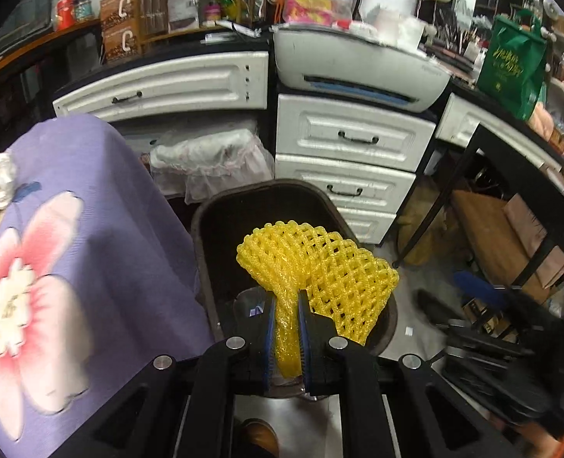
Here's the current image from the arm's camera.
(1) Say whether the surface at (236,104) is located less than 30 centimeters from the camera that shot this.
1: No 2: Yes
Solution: 1: No
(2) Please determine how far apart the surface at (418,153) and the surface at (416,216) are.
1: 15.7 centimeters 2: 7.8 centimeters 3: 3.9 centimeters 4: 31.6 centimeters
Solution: 4: 31.6 centimeters
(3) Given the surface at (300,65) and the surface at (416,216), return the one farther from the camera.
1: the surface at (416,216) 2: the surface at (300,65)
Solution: 1: the surface at (416,216)
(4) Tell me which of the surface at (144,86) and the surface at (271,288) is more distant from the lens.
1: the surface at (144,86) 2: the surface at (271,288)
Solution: 1: the surface at (144,86)
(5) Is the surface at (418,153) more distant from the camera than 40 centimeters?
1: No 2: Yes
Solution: 2: Yes
